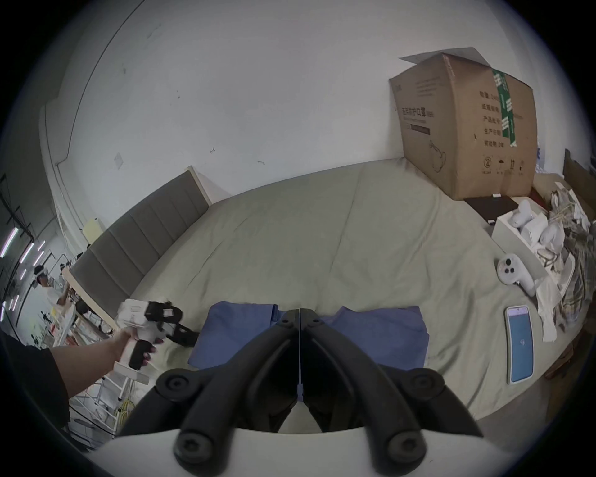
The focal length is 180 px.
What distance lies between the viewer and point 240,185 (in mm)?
1262

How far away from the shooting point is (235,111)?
914 millimetres

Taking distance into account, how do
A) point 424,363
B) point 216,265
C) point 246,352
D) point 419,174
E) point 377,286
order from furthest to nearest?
point 419,174 → point 216,265 → point 377,286 → point 424,363 → point 246,352

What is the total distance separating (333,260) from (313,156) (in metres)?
0.846

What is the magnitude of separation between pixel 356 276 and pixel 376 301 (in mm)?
77

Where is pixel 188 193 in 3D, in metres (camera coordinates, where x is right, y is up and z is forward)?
(-0.834, 0.345, 1.152)

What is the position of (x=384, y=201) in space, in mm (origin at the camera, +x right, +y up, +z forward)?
(305, 131, 568)

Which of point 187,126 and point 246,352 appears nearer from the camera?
point 246,352

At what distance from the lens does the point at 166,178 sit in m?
1.308

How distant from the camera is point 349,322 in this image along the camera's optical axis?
0.288 m

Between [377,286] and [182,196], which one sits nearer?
[377,286]

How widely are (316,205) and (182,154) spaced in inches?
49.29

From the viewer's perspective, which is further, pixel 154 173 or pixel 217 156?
pixel 154 173

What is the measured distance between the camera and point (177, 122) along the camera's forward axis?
3.178ft

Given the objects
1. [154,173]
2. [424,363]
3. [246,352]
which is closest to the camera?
[246,352]

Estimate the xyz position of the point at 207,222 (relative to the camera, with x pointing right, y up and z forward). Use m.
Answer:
(-0.573, 0.105, 1.018)

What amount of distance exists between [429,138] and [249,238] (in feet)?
2.788

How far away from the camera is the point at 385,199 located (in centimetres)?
57.9

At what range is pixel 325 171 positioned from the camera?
103.1cm

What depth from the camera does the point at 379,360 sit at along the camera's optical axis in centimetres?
22.0

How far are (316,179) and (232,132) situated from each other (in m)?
0.678

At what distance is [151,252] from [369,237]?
1140mm

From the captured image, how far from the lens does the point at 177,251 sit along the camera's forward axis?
82.4 centimetres
